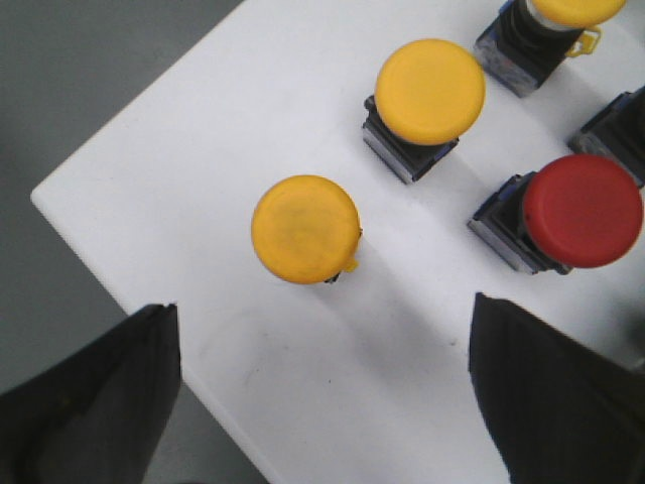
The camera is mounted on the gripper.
Prompt: Find a red button and give the pixel.
Response: (582, 211)

Prompt: Measure the spot at pixel (584, 125) to the spot at pixel (483, 464), straight line. Spell it out.
Response: One hundred sixty-seven millimetres.

